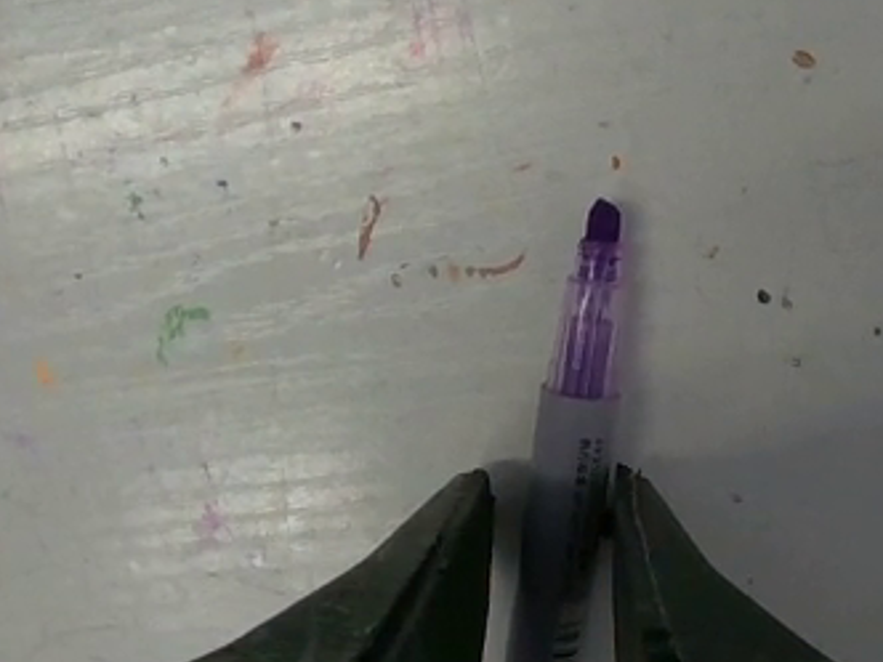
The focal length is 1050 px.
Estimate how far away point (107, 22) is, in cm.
14.2
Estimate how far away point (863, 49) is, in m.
0.135
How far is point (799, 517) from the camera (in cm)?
14.9
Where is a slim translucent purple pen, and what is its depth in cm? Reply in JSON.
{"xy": [573, 410], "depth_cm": 14.2}
